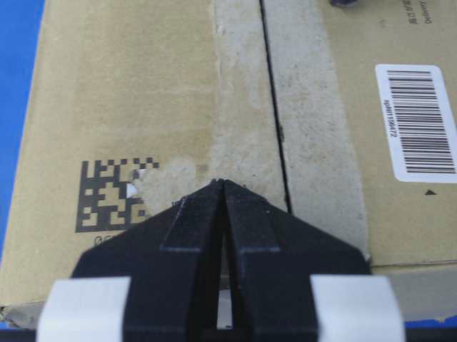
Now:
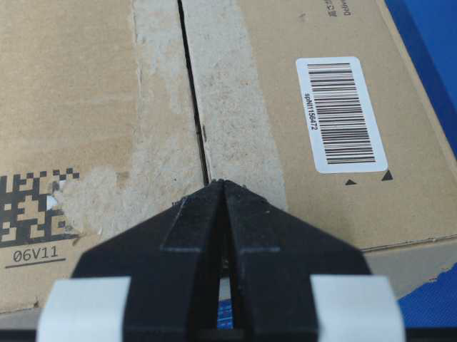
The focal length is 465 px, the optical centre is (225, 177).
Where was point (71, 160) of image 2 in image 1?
[151, 149]
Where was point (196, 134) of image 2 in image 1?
[276, 130]
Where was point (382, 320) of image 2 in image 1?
on the gripper
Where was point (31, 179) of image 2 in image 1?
[112, 166]
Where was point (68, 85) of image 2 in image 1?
[149, 74]
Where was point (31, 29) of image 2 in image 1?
[112, 16]
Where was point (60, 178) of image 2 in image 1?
[140, 167]
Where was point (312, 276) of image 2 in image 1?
on the gripper
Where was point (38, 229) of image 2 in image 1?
[119, 216]
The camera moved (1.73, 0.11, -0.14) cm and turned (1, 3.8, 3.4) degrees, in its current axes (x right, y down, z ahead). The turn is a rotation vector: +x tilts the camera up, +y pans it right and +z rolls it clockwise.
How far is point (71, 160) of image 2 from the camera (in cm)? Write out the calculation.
Same point in image 1: (151, 149)
Lens distortion: small
With the camera's turn undone = (151, 149) rotated by (-1, -3.8, -3.4) degrees = (118, 162)
Parallax in x = 118 - 71 = 47 px
Pixels from centre = 118 - 225 = -107 px
Depth = (focal length · move right - pixels from centre · move ahead) / parallax = (465 · 1.73 - (-107) · (-0.14)) / 47 = (804.45 - 14.98) / 47 = 789.47 / 47 = 16.8 cm
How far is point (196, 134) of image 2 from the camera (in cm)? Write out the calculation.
Same point in image 1: (276, 130)
Lens distortion: small
With the camera's turn undone = (276, 130) rotated by (-1, -3.8, -3.4) degrees = (242, 136)
Parallax in x = 242 - 196 = 46 px
Pixels from centre = 242 - 225 = 17 px
Depth = (focal length · move right - pixels from centre · move ahead) / parallax = (465 · 1.73 - 17 · (-0.14)) / 46 = (804.45 - (-2.38)) / 46 = 806.83 / 46 = 17.5 cm
